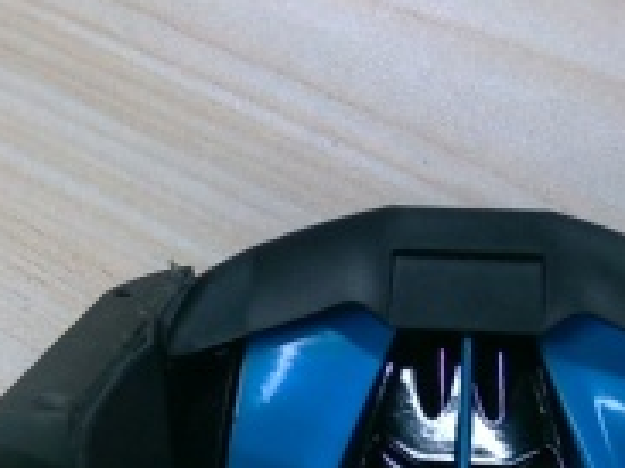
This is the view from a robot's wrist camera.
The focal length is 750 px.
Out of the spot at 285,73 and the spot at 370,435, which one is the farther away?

the spot at 285,73

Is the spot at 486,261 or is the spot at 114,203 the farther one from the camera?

the spot at 114,203

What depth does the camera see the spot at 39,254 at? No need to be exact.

approximately 5 inches

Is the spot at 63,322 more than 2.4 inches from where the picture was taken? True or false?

true

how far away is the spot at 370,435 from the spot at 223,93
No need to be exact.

approximately 3 inches

